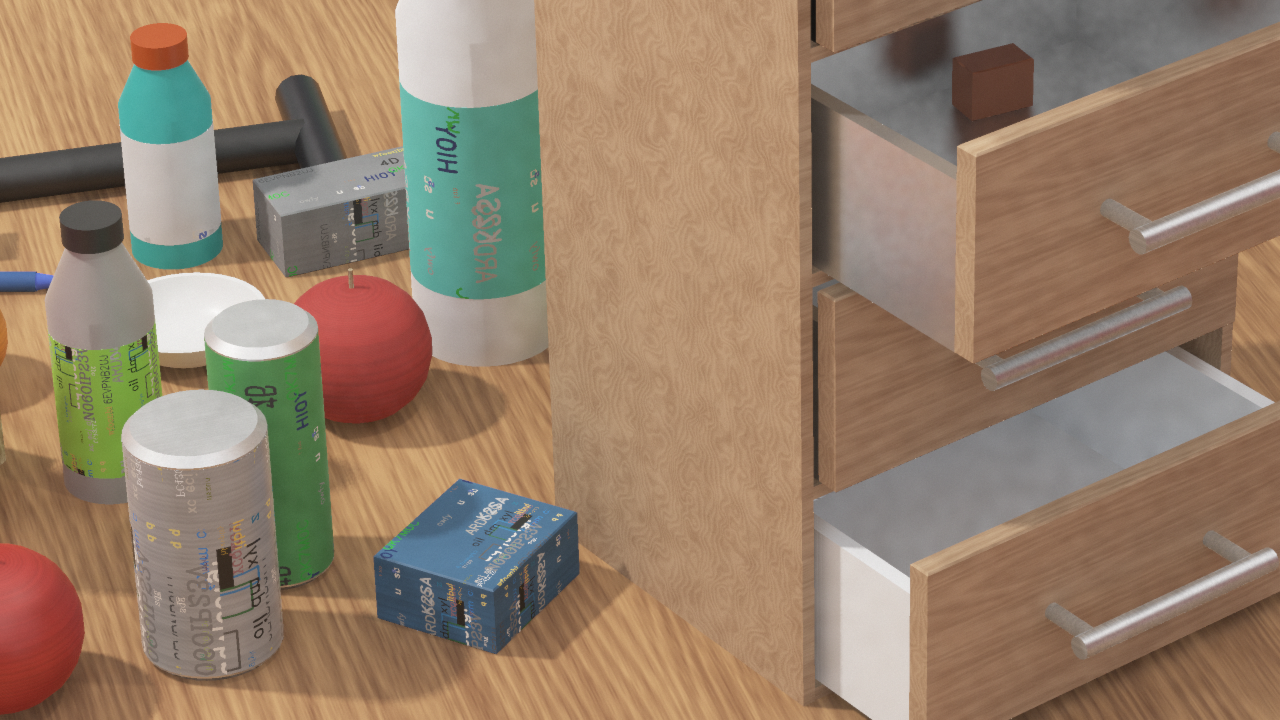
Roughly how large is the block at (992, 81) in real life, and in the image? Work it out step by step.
Physical size ≈ 3.8 cm
Opposite edges: (952, 92), (1033, 71)
Size in the image = √((1033 - 952)² + (92 - 71)²) = 84 px
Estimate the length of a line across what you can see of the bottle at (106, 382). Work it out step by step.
Physical size ≈ 15.4 cm
Opposite edges: (88, 201), (119, 503)
Size in the image = √((119 - 88)² + (503 - 201)²) = 304 px
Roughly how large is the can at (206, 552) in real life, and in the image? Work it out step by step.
Physical size ≈ 13.4 cm
Opposite edges: (190, 390), (219, 679)
Size in the image = √((219 - 190)² + (679 - 390)²) = 290 px
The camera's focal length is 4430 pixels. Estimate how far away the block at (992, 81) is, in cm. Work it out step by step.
Distance from the camera = focal length × physical size / size in the image = 4430 × 3.8 / 84 = 200.4 cm
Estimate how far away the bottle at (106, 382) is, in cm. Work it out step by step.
Distance from the camera = focal length × physical size / size in the image = 4430 × 15.4 / 304 = 224.4 cm
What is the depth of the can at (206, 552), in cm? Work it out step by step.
Distance from the camera = focal length × physical size / size in the image = 4430 × 13.4 / 290 = 204.7 cm
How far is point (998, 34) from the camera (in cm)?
205.4
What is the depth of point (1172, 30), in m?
2.026
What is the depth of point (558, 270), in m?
2.070
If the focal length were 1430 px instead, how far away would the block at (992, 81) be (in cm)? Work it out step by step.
Distance from the camera = focal length × physical size / size in the image = 1430 × 3.8 / 84 = 64.7 cm
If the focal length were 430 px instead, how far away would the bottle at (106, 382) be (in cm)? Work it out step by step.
Distance from the camera = focal length × physical size / size in the image = 430 × 15.4 / 304 = 21.8 cm
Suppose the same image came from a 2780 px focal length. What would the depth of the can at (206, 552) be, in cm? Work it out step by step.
Distance from the camera = focal length × physical size / size in the image = 2780 × 13.4 / 290 = 128.5 cm
